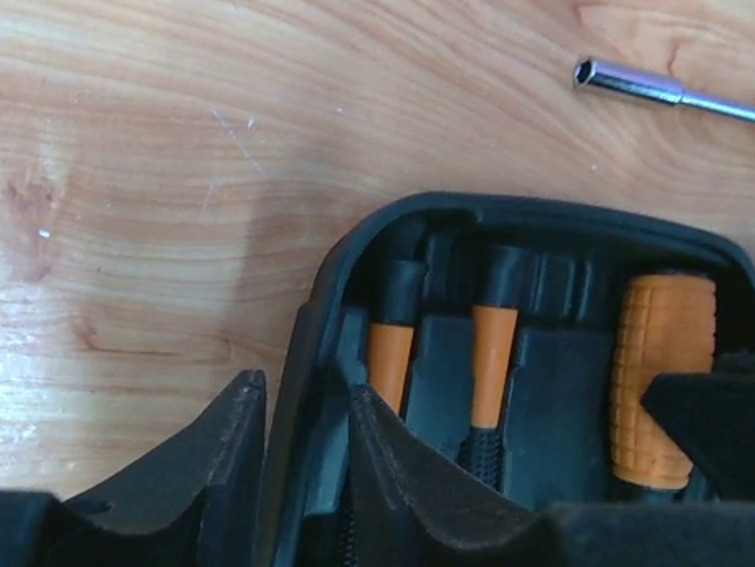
If the image were flipped top to bottom before planning, on which side, right or left, would the orange handle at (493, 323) appear?
A. right B. left
A
Which side edge of the frame is the orange handle farthest from: left or right?
A. right B. left
B
